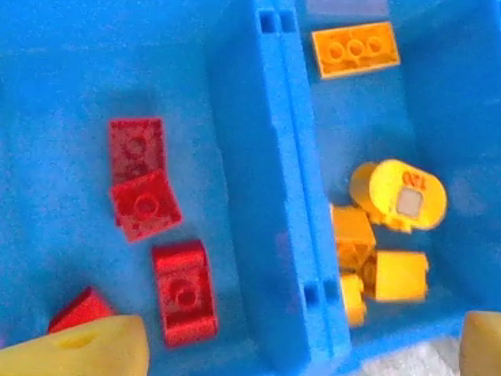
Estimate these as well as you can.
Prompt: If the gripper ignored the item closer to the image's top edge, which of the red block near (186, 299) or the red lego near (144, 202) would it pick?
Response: The red block

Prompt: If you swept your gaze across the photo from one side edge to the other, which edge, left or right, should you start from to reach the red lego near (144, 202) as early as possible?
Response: Left

